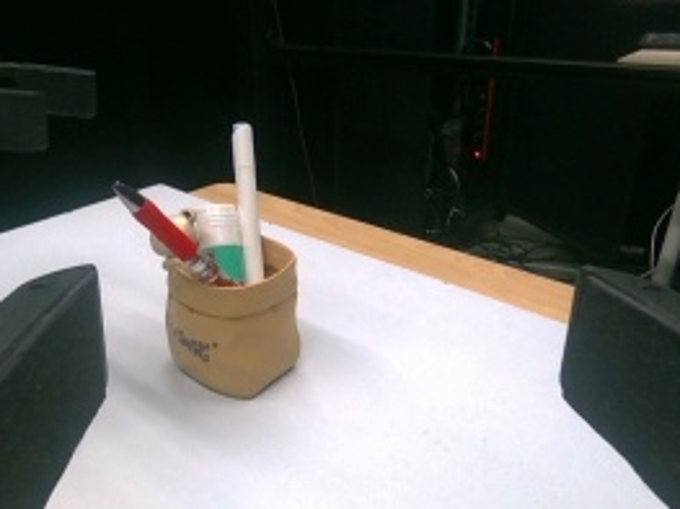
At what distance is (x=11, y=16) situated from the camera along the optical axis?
1062mm

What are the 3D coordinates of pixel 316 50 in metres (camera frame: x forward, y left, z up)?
(1.387, 0.061, 0.503)

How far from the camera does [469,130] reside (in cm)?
215.3

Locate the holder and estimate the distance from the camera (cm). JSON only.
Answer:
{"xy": [233, 324], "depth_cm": 30.6}

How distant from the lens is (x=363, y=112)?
1598 millimetres

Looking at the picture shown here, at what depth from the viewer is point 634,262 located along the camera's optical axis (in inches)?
72.34

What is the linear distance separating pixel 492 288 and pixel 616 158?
4.637ft

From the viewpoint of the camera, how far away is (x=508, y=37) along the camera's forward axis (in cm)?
201.9

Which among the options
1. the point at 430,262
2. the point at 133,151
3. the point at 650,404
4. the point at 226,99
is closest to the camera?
the point at 650,404

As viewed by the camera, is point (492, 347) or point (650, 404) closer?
point (650, 404)

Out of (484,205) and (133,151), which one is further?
(484,205)

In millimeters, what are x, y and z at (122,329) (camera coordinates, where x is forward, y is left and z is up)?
(394, 159, -55)

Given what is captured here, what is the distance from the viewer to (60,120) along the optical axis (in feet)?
3.894

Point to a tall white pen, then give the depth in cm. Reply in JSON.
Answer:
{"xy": [249, 195], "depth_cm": 34.7}

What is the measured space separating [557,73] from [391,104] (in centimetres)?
57.4

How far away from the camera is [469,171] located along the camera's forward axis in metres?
2.180

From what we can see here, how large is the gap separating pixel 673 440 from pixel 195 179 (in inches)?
60.23

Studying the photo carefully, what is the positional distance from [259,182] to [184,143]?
0.801 feet

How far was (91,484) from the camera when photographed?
0.871ft
